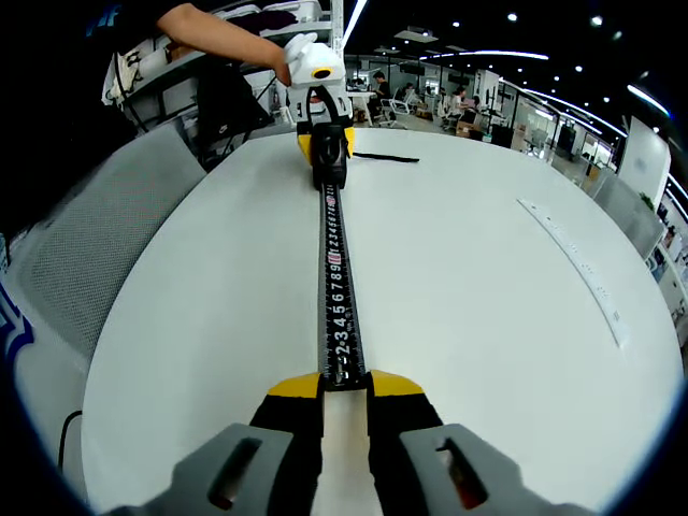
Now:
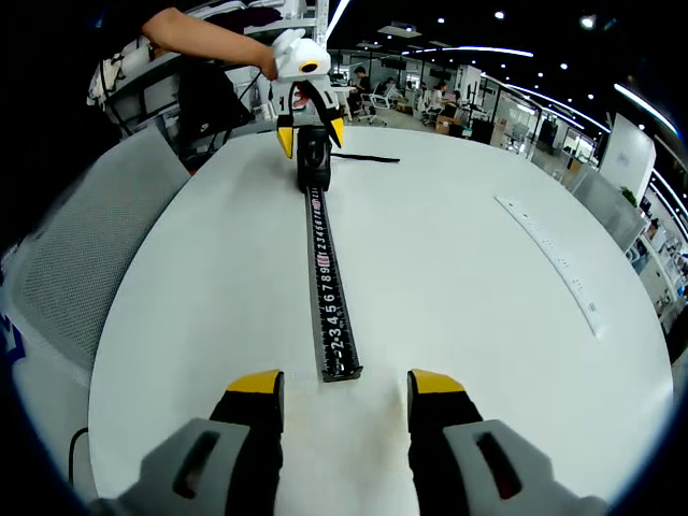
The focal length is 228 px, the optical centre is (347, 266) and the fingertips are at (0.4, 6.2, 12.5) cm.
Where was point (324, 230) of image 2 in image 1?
[337, 227]
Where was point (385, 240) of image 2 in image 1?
[402, 239]
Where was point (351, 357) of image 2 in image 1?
[358, 364]
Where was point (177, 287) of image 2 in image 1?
[184, 283]
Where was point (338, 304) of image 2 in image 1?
[347, 305]
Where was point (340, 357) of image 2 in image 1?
[345, 364]
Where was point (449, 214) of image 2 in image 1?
[471, 215]
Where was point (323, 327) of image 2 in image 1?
[327, 329]
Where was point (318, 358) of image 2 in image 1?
[320, 364]
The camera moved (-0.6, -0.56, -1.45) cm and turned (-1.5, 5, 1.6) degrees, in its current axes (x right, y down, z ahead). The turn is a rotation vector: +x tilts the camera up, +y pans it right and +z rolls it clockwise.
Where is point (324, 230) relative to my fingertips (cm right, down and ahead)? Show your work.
Match in image 1: (337, 227)
Lens distortion: small
Corrected for the turn = (337, 227) rotated by (1.5, -5, -1.6) degrees = (316, 221)
Disparity in y = 221 - 230 = -9 px, too small to triangulate
Depth by eye: about 22.8 cm
Right of the camera = (x - centre x) * depth / focal length = (324 - 347) * 22.8 / 228 = -2.3 cm
Down from the camera = (y - centre y) * depth / focal length = (230 - 266) * 22.8 / 228 = -3.6 cm
Offset = (right, down, depth) - fingertips = (-2.3, -3.6, 22.8) - (0.4, 6.2, 12.5) = (-2.7, -9.8, 10.3) cm
Would closing now pinch that exact spot? no
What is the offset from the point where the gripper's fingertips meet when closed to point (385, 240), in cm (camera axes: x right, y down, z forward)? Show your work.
Match in image 1: (402, 239)
Lens distortion: small
Corrected for the turn = (402, 239) rotated by (1.5, -5, -1.6) degrees = (381, 232)
Disparity in y = 232 - 240 = -8 px, too small to triangulate
Depth by eye: about 24.1 cm
Right of the camera = (x - centre x) * depth / focal length = (385 - 347) * 24.1 / 228 = 4.0 cm
Down from the camera = (y - centre y) * depth / focal length = (240 - 266) * 24.1 / 228 = -2.7 cm
Offset = (right, down, depth) - fingertips = (4.0, -2.7, 24.1) - (0.4, 6.2, 12.5) = (3.6, -8.9, 11.6) cm
Would closing now pinch that exact spot? no
